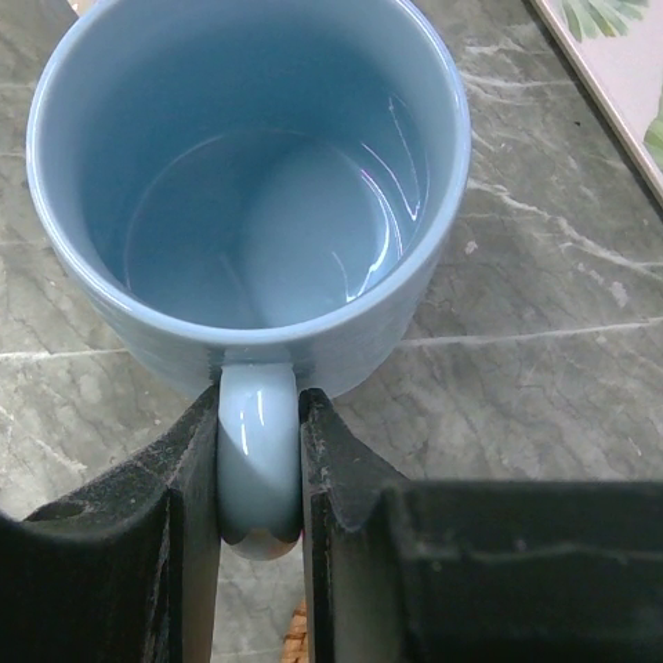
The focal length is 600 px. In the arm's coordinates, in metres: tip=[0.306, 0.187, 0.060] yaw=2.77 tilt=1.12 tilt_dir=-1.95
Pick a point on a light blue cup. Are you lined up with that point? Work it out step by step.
Light blue cup: at (247, 130)
Going straight down, the gripper lands at: (266, 404)
Offset right in the picture ≈ -0.006 m
Offset up in the picture ≈ 0.085 m
Picture right, in the arm's axes = (cos(yaw), sin(yaw)) = (cos(2.77), sin(2.77)) = (-0.932, 0.363)
Picture up, in the arm's axes = (-sin(yaw), cos(yaw)) = (-0.363, -0.932)
Move = offset right · picture right + offset up · picture up = -0.006 · (-0.932, 0.363) + 0.085 · (-0.363, -0.932) = (-0.025, -0.081) m
Target = tip + move = (0.306, 0.187) + (-0.025, -0.081) = (0.281, 0.106) m
Distance to move = √((-0.025)² + (-0.081)²) = 0.085 m
Lined up (within 0.02 m)? 0.085 ≥ 0.02, so no
